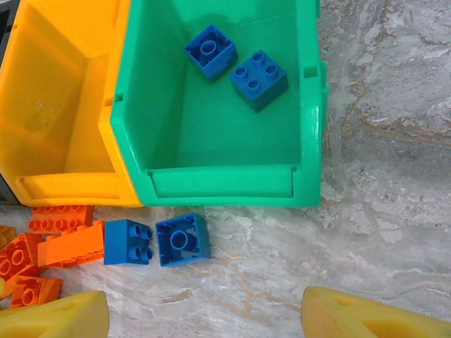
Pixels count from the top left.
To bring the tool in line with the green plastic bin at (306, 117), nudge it right.
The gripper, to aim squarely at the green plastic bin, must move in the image up.
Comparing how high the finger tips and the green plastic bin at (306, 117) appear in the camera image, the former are lower.
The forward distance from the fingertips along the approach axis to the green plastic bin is 82 millimetres.
